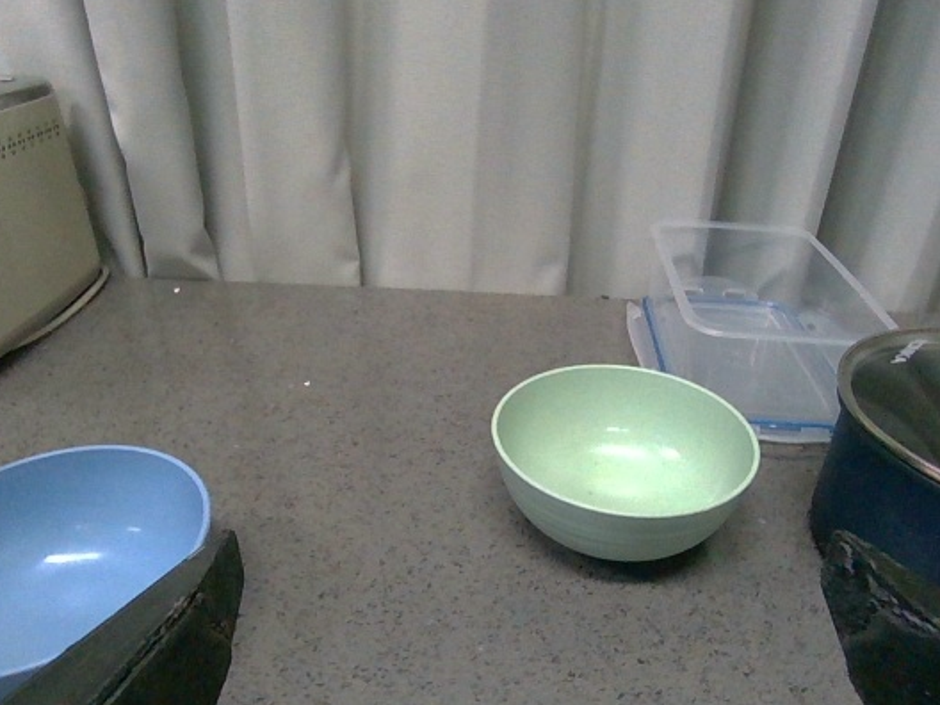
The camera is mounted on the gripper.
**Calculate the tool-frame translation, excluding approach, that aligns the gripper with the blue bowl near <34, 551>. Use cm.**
Aligning the claw with the blue bowl near <34, 551> in the gripper's own frame takes 22.2 cm to the left and 17.8 cm down.

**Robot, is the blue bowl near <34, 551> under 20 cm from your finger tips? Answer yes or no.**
No

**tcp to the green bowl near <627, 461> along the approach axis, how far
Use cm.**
Approximately 26.9 cm.

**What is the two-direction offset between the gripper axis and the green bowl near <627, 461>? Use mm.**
Aligning the claw with the green bowl near <627, 461> in the end effector's frame takes 91 mm to the right and 179 mm down.

